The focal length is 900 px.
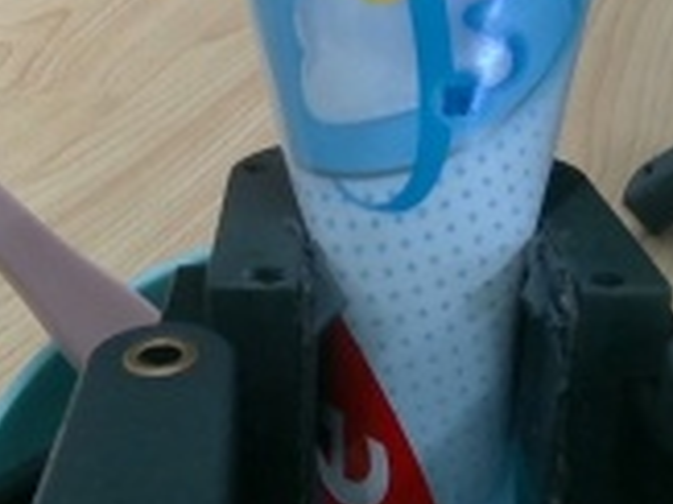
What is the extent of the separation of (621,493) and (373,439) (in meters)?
0.024

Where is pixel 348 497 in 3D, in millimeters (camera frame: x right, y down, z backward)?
(1, 24, -89)

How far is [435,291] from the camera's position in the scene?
87 mm

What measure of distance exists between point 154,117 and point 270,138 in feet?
0.122

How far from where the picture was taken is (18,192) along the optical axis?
0.258m

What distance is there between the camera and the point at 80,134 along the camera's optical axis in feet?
0.903

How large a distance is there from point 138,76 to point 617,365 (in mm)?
244

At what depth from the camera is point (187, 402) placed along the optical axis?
0.229 ft

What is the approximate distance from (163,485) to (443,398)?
1.45 inches

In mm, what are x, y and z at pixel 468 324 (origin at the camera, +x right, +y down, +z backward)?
(13, 7, -89)

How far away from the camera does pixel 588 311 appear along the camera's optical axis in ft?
0.253

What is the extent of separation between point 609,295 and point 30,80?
252mm

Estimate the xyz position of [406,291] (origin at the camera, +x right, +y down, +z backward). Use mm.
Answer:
(7, 4, -87)

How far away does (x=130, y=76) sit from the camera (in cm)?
29.5

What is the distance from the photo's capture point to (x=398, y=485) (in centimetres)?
8.7

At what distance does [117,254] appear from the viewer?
246 mm

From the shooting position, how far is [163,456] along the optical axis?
6.4cm
